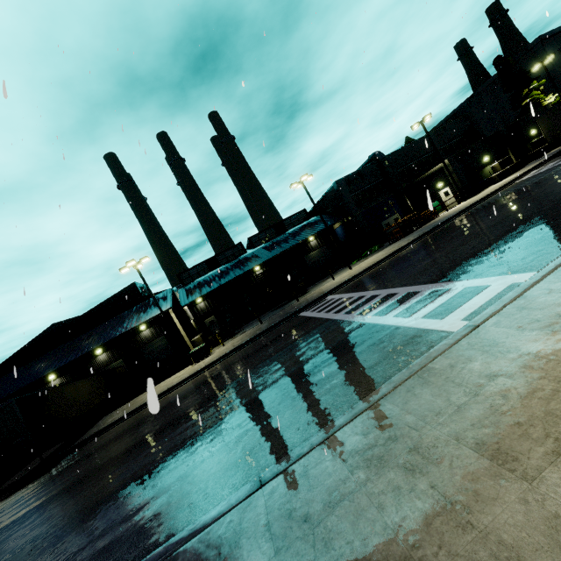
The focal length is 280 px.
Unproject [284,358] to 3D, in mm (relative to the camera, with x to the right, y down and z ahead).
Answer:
(165, 3278, 11719)

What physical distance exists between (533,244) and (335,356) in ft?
23.7

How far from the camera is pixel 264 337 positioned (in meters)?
19.4

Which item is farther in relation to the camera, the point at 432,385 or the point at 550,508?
the point at 432,385

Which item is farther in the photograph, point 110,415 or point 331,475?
point 110,415

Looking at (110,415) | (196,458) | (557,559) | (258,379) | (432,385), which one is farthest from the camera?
(110,415)

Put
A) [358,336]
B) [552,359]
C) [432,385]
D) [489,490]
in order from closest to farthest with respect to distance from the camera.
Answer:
[489,490] → [552,359] → [432,385] → [358,336]

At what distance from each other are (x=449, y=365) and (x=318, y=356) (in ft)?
17.3

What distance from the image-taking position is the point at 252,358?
15086mm

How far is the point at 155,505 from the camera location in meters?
6.28

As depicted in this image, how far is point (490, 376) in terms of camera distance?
412 cm

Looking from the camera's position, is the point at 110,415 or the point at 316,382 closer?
the point at 316,382

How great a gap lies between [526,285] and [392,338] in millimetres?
3221

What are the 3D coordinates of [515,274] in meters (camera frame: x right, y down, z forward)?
(6.30, -0.15, 7.50)

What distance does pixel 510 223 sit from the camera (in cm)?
1282

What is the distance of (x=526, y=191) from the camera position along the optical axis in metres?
18.1

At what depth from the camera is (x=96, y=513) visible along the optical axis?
7.50 m

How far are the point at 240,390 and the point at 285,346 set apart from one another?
136 inches

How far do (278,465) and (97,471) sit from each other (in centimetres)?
1034

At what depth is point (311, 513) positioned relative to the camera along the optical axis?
3555 mm

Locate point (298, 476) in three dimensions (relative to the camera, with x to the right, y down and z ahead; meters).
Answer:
(0.28, 3.01, 4.30)

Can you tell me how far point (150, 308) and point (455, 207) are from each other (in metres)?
33.9

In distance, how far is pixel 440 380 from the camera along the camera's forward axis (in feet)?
15.2
